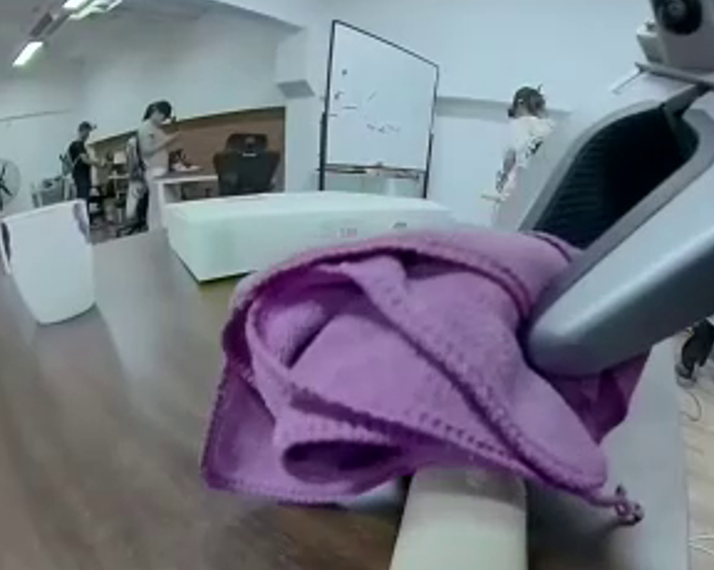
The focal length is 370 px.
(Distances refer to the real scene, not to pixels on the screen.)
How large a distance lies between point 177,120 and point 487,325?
17.907ft

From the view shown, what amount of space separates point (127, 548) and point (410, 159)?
330.3 centimetres

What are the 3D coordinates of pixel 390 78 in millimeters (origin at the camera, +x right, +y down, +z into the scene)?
(184, -1505, 2740)

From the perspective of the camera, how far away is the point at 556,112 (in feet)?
8.99

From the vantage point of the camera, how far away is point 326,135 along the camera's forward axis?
2.47 m

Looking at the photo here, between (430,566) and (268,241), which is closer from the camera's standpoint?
(430,566)

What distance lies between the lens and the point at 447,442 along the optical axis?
0.297 feet

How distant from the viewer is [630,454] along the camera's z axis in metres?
0.14

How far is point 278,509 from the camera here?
0.417ft

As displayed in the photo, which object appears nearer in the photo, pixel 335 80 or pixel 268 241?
pixel 268 241

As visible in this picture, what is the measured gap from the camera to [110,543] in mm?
112

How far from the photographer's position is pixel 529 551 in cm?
10.0

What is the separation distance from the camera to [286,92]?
382.8cm

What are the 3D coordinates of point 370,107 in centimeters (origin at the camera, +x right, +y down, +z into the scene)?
(5.9, -123.4, 268.1)

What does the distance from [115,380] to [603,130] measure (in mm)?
284

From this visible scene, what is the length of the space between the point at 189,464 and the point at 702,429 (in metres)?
2.12

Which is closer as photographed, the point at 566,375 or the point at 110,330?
the point at 566,375

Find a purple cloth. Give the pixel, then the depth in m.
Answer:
[402,377], 0.097 m
